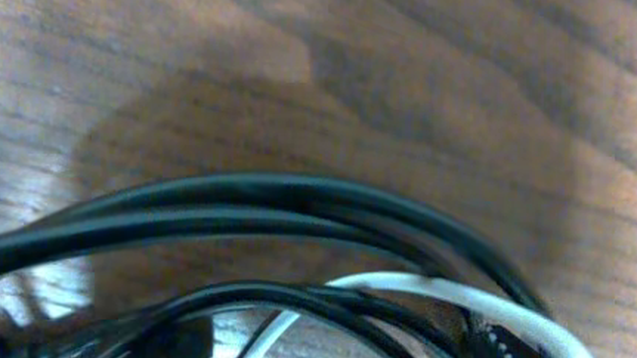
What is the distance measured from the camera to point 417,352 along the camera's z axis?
10.3cm

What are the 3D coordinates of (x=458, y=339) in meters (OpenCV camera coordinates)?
(0.030, 0.034, 0.102)

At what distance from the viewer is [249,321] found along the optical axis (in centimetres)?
9.8

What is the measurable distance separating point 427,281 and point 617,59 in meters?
0.063

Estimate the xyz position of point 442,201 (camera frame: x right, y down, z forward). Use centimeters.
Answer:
(2.6, 0.5, 10.1)

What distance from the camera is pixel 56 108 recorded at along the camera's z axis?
0.285 ft

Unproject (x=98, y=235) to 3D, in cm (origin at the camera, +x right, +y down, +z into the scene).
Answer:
(-3.9, 1.0, 8.7)

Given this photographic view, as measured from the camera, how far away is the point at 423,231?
0.321 feet

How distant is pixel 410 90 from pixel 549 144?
0.034 meters

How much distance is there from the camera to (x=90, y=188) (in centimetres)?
9.0

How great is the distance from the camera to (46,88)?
0.282 feet

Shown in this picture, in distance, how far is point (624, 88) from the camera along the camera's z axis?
0.338 feet

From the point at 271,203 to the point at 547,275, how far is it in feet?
0.217

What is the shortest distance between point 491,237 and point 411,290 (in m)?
0.023

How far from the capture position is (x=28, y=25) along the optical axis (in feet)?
0.275

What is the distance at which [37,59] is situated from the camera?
0.279 ft

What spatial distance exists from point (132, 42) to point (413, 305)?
74mm

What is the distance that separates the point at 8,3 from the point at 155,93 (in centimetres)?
2.8
